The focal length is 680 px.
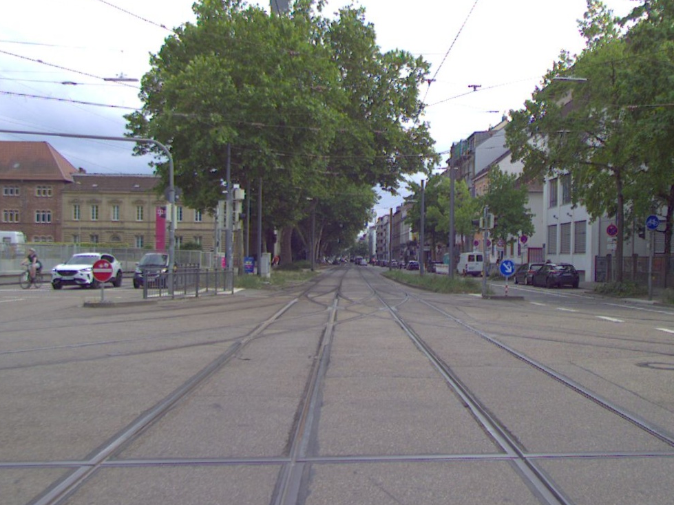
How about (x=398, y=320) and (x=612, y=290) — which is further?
(x=612, y=290)

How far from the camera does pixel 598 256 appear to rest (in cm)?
4686

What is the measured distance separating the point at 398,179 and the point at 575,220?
14.2m

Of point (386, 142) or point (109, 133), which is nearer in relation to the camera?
point (109, 133)

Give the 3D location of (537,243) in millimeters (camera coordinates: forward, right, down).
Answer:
(63476, 18777, -804)

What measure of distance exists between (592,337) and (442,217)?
199 feet

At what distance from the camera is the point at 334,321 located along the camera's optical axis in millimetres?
15261

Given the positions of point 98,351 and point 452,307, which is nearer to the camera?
point 98,351

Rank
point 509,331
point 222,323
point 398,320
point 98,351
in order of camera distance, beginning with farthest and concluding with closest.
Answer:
point 398,320 > point 222,323 > point 509,331 > point 98,351

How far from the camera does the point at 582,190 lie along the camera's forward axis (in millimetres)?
41510

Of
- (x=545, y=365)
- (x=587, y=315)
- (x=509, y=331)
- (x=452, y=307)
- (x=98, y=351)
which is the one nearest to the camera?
(x=545, y=365)

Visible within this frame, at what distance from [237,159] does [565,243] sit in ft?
94.4

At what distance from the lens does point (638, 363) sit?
31.4 ft

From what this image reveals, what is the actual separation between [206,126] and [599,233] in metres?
28.6

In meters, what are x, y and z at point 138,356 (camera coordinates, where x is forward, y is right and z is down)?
(9.85, -2.84, 1.43)

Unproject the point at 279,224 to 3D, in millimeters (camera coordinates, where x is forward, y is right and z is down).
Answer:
(49596, -4117, -1952)

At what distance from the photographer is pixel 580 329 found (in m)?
14.1

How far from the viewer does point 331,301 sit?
21998 millimetres

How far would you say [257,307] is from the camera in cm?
1881

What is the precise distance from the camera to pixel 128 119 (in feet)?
120

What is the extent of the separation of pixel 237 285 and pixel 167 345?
17997 mm

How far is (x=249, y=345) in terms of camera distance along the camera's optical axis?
35.9ft

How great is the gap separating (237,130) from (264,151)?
283cm
